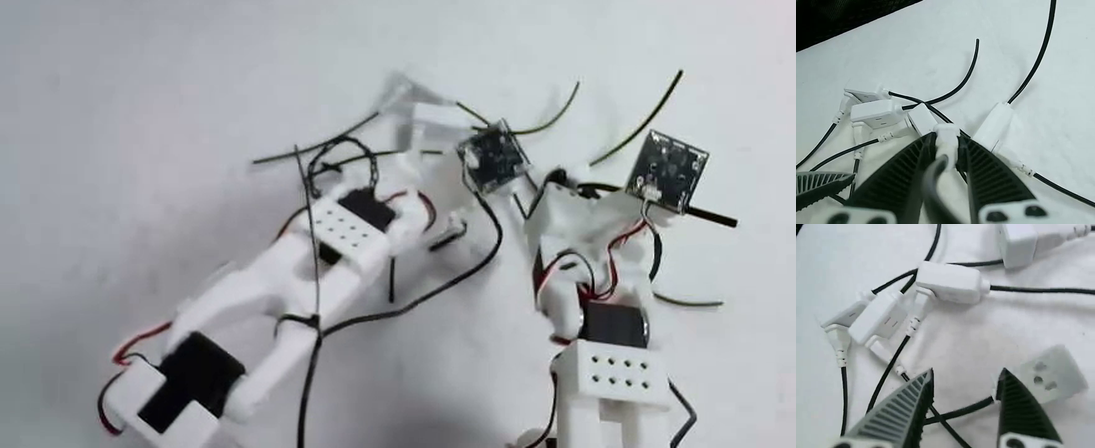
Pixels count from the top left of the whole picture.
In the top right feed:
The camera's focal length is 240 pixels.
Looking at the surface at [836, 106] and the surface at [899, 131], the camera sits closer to the surface at [899, 131].
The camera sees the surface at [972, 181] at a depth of 9.9 centimeters.
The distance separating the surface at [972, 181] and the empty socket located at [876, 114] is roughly 17.0 centimeters.
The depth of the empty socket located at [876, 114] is 24.6 centimeters.
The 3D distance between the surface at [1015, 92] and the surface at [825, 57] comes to 29.7 centimeters.
